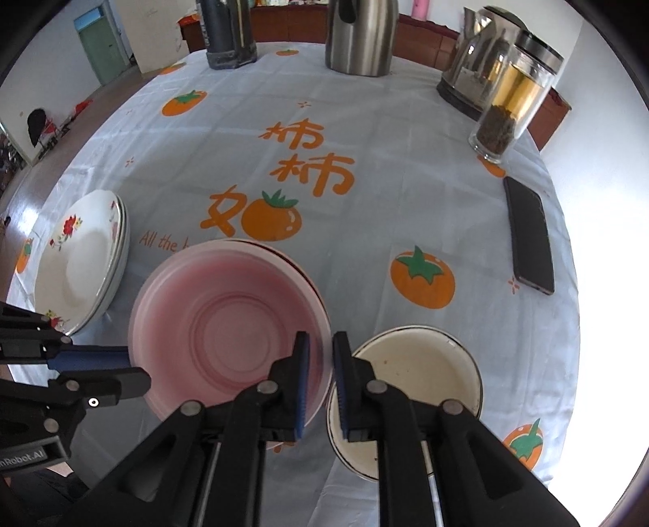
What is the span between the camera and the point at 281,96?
306 millimetres

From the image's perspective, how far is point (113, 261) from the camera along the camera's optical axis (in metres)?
0.167

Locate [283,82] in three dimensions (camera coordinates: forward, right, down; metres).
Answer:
(0.327, -0.058, -0.335)

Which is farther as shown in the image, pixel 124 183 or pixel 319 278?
pixel 124 183

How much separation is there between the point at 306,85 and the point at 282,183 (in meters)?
0.240

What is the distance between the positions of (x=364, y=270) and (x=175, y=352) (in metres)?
0.160

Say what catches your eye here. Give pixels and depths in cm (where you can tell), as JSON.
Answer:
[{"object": "kettle", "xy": [466, 77]}, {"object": "pink bowl", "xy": [231, 332], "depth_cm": 16.6}, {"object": "glass tea jar", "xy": [511, 101]}, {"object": "printed tablecloth", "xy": [365, 121], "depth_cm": 28.1}, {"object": "black phone", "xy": [529, 235]}, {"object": "cream enamel bowl", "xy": [413, 377], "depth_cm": 17.6}]

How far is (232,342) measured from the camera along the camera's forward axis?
0.540 feet

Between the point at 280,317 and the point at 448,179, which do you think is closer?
the point at 280,317

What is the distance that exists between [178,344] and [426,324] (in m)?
0.192

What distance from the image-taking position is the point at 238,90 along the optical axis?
1.054ft

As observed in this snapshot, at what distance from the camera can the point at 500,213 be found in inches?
9.28

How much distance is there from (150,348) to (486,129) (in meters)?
0.443

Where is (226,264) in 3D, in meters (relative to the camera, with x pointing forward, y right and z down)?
(0.147, -0.056, -0.008)

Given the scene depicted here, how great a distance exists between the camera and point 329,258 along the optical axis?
0.210 m

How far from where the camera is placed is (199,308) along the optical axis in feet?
0.530

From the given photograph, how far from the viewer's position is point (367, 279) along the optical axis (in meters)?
0.204

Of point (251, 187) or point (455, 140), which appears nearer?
point (251, 187)
